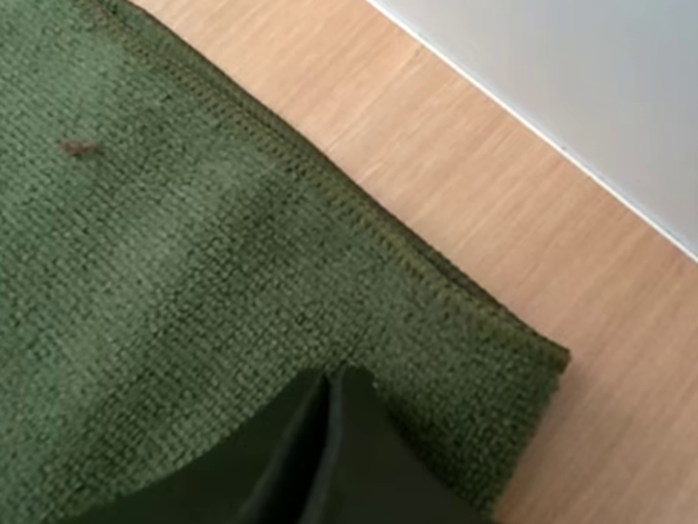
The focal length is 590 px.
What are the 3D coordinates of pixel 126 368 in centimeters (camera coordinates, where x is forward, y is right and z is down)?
(12.8, -4.6, 2.2)

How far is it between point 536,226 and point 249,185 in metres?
0.066

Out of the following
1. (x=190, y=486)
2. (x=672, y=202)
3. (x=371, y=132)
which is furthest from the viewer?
(x=371, y=132)

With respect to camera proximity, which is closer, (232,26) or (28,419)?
(28,419)

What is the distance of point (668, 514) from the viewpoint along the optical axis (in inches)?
4.45

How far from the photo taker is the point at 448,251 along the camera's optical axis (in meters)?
0.135

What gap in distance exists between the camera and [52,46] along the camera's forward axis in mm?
159

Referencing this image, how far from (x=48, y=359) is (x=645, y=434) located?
0.125 metres

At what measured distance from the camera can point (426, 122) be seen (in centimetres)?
14.4

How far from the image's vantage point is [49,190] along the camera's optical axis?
0.143m

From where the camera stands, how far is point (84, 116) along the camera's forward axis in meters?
0.148

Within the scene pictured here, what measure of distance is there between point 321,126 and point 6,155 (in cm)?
7.5

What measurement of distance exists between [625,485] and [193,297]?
97 millimetres

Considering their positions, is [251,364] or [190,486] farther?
[251,364]

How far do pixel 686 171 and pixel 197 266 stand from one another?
104 mm

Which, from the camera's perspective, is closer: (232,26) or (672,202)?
(672,202)

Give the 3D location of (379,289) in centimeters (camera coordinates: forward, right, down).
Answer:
(12.5, 0.7, 0.6)

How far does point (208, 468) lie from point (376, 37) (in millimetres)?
117

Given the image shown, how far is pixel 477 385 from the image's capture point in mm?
117

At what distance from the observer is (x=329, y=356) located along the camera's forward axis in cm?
12.3

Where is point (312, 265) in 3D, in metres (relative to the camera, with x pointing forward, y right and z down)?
(0.129, -0.008, 0.001)

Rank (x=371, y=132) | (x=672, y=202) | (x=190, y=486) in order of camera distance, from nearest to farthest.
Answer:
(x=190, y=486), (x=672, y=202), (x=371, y=132)

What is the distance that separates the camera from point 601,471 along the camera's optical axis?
0.385ft
